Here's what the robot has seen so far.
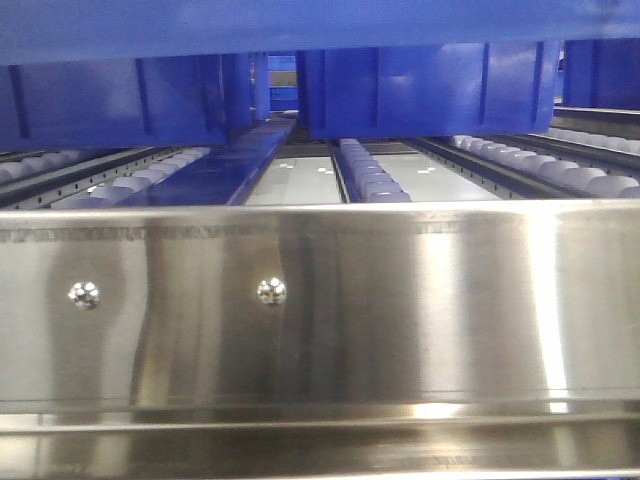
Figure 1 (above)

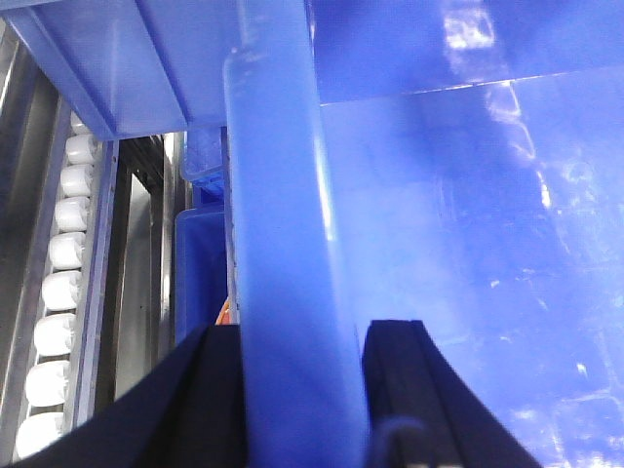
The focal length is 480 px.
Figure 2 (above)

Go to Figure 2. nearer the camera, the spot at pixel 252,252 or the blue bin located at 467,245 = The spot at pixel 252,252.
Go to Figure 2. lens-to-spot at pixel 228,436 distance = 7.8cm.
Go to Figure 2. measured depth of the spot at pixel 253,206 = 9.5cm.
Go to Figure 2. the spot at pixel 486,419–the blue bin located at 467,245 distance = 21.3cm.
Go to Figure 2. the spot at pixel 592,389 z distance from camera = 24.9cm.
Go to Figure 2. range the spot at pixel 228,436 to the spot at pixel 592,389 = 24.2cm.
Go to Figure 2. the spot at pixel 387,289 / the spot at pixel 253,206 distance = 19.0cm.
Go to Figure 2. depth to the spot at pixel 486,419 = 7.5cm.
